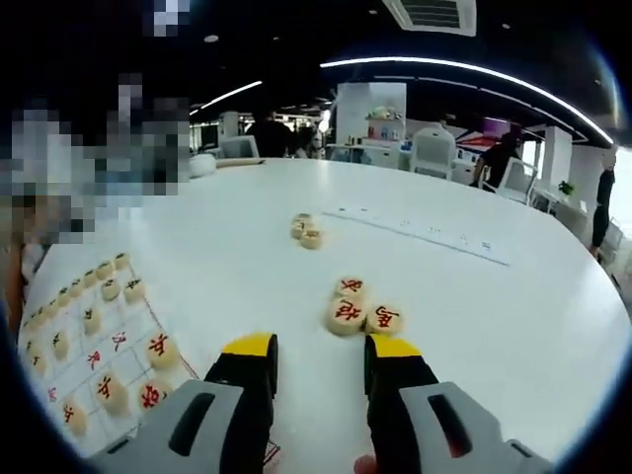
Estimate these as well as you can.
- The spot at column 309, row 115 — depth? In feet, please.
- That's 14.8 ft.
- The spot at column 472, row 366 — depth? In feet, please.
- That's 0.3 ft.
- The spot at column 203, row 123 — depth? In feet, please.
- That's 13.9 ft.
